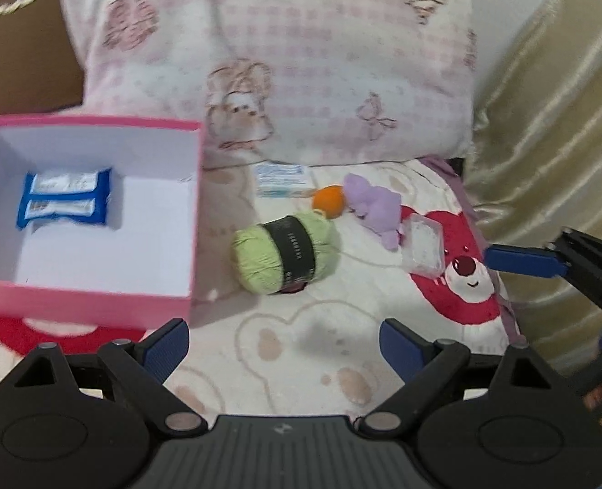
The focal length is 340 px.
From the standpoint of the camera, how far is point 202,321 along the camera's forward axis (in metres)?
0.351

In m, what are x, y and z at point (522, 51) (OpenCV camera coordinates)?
(0.585, -0.497, 0.636)

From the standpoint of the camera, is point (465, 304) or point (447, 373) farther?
point (465, 304)

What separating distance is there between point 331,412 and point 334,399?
0.050ft

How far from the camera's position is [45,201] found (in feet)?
1.046

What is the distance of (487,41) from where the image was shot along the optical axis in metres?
0.643

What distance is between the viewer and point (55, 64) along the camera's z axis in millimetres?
322

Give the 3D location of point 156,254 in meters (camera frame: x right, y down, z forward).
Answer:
(-0.166, 0.012, 0.369)

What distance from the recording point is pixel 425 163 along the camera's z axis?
576 millimetres

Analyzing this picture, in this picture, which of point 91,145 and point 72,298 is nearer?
point 72,298

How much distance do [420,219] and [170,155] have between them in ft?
1.198

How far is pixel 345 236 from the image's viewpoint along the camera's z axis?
466 mm

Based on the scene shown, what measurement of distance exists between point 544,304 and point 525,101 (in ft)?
1.664

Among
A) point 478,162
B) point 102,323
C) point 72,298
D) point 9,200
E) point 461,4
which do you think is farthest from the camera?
point 478,162

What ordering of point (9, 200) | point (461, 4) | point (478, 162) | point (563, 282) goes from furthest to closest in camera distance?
1. point (478, 162)
2. point (563, 282)
3. point (461, 4)
4. point (9, 200)

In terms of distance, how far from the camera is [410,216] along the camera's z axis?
1.621 feet

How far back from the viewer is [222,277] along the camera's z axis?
38.5 cm

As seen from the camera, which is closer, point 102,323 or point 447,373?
point 447,373

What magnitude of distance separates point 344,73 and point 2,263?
51.6 centimetres

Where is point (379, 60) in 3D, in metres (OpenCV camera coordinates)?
(0.119, -0.270, 0.440)

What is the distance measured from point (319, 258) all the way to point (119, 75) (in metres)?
0.330

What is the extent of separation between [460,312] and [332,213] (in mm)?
241

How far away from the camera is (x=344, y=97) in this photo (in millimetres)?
451
